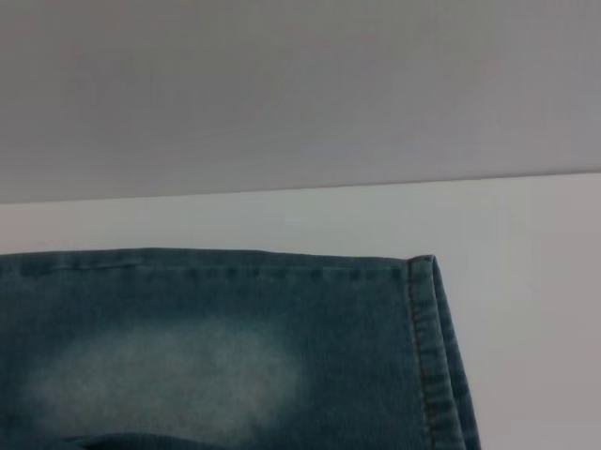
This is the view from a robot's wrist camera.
Could you estimate how far the spot at column 20, row 127 is from the camera?
Answer:
44.1 centimeters
How far is the spot at column 23, row 151 from where the picture was taken?
Answer:
46.0 centimeters
How far does the spot at column 113, row 216 lie from the point of view of this shot?
Answer:
48.6 centimeters
What is the distance between the spot at column 20, row 127 and the spot at column 572, row 112, measured point to point?
Answer:
41.6 centimeters
I'd like the distance from the camera to the spot at column 448, row 30.
Answer:
37.5 centimeters
The spot at column 572, row 112 is how far from the camera?
Answer:
42.3 centimeters
How much distance lies between the spot at column 124, row 335 and the spot at column 113, row 216, point to point?
Answer:
13.7 centimeters
